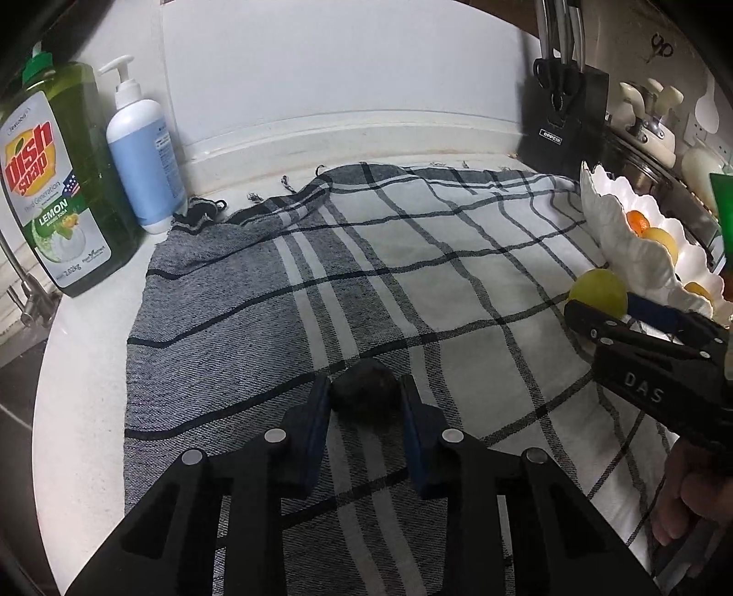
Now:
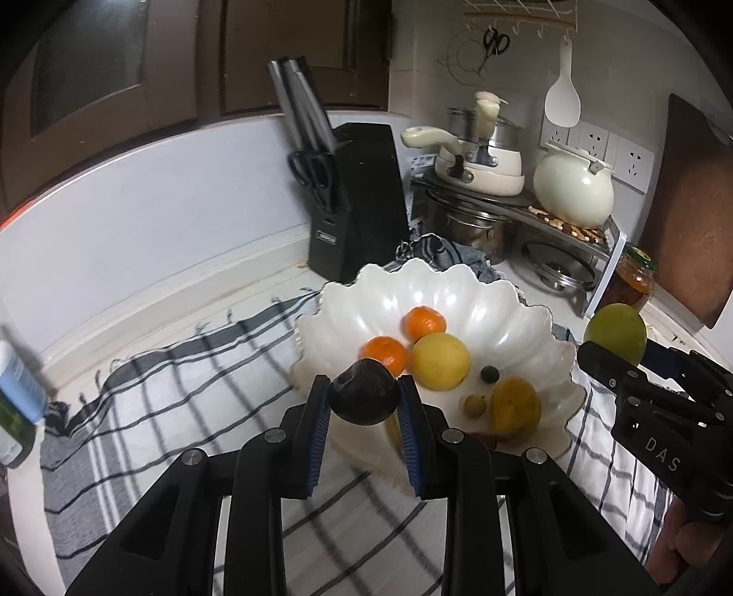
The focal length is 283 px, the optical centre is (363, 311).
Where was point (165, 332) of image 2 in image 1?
[388, 160]
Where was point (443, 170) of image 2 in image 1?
[621, 126]
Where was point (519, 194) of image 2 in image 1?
[672, 167]
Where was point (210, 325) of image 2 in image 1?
[447, 166]
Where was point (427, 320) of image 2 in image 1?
[642, 221]
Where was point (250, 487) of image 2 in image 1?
on the gripper
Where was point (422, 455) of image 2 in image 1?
on the gripper
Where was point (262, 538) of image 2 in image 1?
on the gripper
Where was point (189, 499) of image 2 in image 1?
on the gripper
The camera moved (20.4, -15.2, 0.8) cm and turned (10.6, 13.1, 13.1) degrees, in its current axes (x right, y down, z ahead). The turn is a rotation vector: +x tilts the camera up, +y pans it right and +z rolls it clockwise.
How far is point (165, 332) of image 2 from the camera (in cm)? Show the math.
In image 1: (388, 160)
Lens distortion: too large to triangulate
Estimated depth: about 33.4 cm
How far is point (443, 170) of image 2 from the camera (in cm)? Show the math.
In image 1: (621, 126)
Lens distortion: too large to triangulate
Estimated depth: about 44.9 cm
